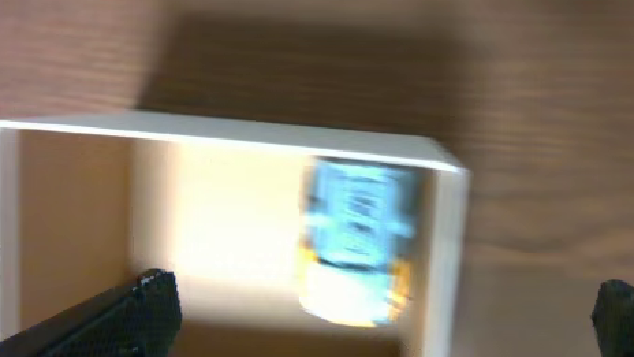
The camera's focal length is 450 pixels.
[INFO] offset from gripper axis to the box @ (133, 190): 16 cm to the left / 7 cm down
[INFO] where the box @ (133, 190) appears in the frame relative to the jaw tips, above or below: above
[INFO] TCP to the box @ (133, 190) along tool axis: 17 cm
